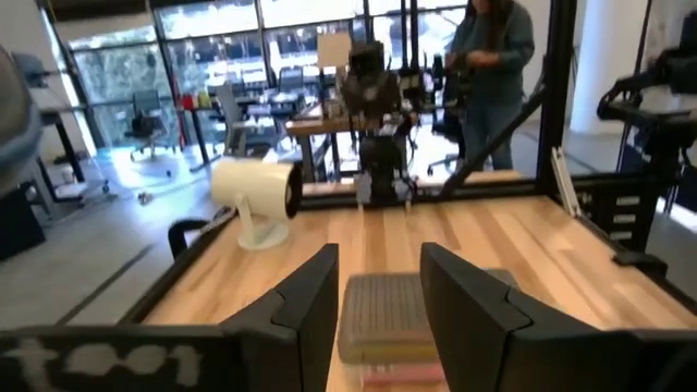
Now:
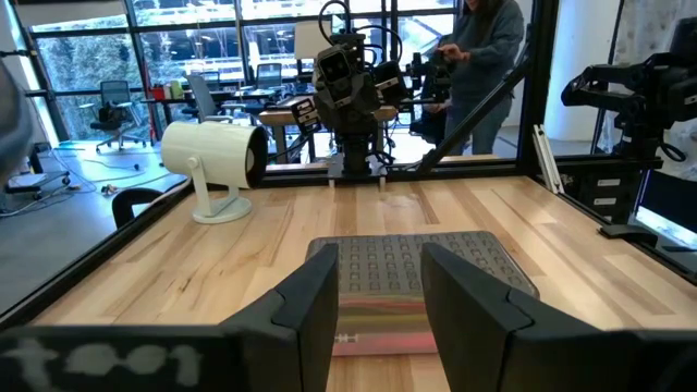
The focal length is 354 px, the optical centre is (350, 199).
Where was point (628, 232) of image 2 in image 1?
[640, 260]
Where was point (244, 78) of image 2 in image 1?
[267, 81]
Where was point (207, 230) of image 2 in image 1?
[252, 257]
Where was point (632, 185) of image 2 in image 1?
[651, 203]
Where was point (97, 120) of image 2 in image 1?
[130, 128]
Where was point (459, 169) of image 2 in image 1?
[480, 190]
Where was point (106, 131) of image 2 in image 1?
[138, 138]
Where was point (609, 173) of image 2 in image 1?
[628, 190]
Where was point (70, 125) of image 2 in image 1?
[105, 133]
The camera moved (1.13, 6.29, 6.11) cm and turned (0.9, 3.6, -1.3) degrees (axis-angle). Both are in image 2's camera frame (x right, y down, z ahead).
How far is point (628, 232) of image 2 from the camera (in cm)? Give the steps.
In image 1: (640, 260)
Lens distortion: small
Without the rotation = (640, 260) rotated by (-0.9, -3.6, 1.3) degrees = (604, 269)
Disparity in y = 269 − 232 = 37 px
Pixels from centre = 269 − 199 = 70 px
Depth = (focal length × move down − pixels from centre × move ahead) ÷ disparity = (354 × 6.29 − 70 × 6.11) ÷ 37 = (2226.66 − 427.7) ÷ 37 = 1798.96 ÷ 37 = 48.6 cm
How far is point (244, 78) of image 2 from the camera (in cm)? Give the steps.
In image 1: (267, 81)
Lens distortion: small
Without the rotation = (267, 81) rotated by (-0.9, -3.6, 1.3) degrees = (246, 83)
Disparity in y = 83 − 78 = 5 px, too small to triangulate
Estimated depth ≈ 412.8 cm
